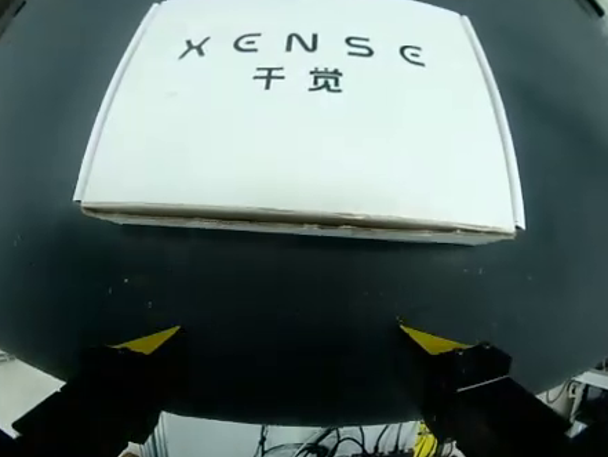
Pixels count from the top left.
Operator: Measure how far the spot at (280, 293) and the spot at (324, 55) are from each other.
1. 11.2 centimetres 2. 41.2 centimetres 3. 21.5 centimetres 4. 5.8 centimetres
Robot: 1. 11.2 centimetres
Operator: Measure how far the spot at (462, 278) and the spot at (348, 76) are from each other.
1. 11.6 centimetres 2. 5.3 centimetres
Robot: 1. 11.6 centimetres
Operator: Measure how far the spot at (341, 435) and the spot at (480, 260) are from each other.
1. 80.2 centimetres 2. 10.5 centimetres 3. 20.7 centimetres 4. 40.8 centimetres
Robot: 1. 80.2 centimetres
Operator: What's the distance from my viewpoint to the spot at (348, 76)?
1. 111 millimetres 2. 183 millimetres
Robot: 1. 111 millimetres
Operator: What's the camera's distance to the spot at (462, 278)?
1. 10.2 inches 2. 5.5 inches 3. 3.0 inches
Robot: 2. 5.5 inches
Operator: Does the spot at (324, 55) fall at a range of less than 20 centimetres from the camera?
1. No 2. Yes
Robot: 2. Yes
